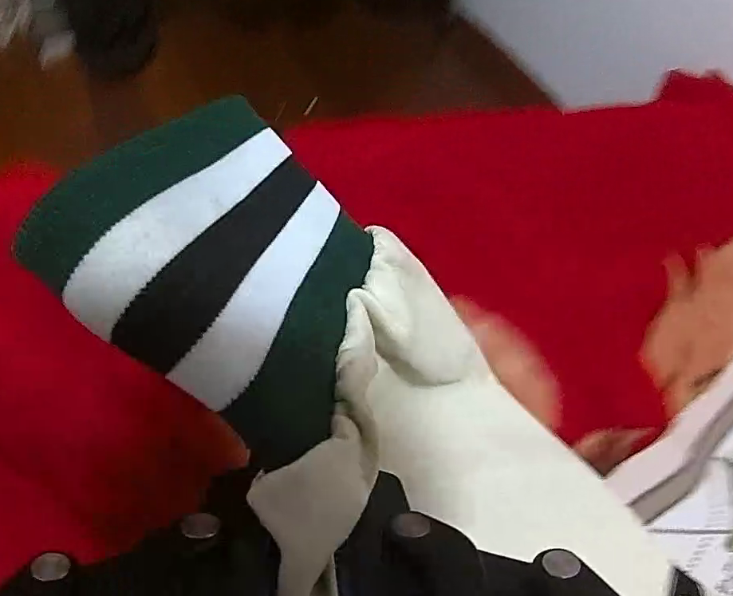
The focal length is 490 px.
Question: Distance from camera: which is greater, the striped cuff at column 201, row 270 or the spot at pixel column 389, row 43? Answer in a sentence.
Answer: Looking at the striped cuff at column 201, row 270 and the spot at pixel column 389, row 43, the one further back is the spot at pixel column 389, row 43.

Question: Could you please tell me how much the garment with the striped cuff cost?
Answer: I'm sorry, but the photo doesn't show what the garment cost.

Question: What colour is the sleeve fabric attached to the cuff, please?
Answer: Cream or off-white.

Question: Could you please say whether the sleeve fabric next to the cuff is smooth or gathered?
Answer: It's gathered and wrinkled.

